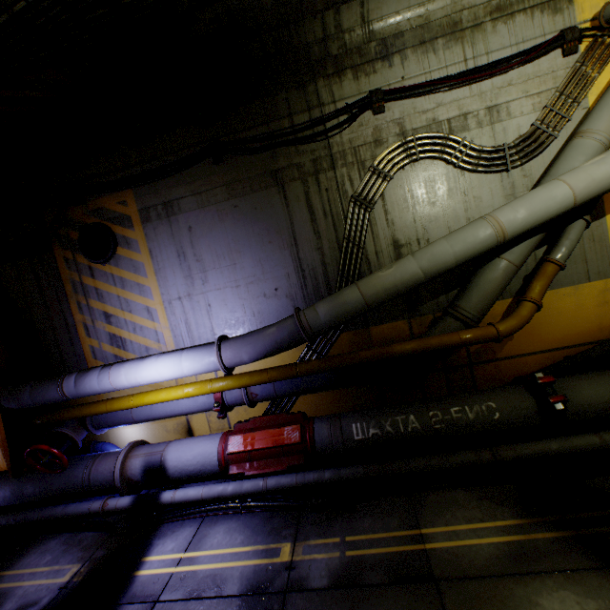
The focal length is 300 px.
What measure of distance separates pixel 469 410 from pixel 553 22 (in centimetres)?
621

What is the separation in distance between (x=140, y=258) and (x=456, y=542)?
6.69 metres

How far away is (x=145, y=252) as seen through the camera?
6.13 m

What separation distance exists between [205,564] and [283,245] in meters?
4.82

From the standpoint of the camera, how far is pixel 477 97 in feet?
16.6

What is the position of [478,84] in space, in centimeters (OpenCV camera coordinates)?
(288, -365, 505)

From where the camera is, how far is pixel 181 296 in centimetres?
614

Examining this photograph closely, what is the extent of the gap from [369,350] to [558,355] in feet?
11.5

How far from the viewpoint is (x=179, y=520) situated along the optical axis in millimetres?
4586

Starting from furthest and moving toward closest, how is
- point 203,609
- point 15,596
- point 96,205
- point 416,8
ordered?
point 96,205 → point 416,8 → point 15,596 → point 203,609

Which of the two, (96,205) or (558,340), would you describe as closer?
(558,340)

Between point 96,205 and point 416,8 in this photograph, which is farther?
point 96,205

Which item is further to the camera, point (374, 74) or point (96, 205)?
point (96, 205)

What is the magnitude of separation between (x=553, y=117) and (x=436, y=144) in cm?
185

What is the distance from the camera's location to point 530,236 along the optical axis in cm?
453

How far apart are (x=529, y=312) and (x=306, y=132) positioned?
4685mm

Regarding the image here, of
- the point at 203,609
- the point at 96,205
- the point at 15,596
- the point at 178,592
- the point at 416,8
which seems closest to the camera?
the point at 203,609

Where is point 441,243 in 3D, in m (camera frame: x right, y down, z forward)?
(1.93, -0.87, 4.31)

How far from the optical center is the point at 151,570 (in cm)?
381

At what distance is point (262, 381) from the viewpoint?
497 centimetres

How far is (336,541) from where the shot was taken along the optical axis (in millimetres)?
3604

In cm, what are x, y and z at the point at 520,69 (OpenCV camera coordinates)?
(350, -382, 495)

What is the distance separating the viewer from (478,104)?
5.08m
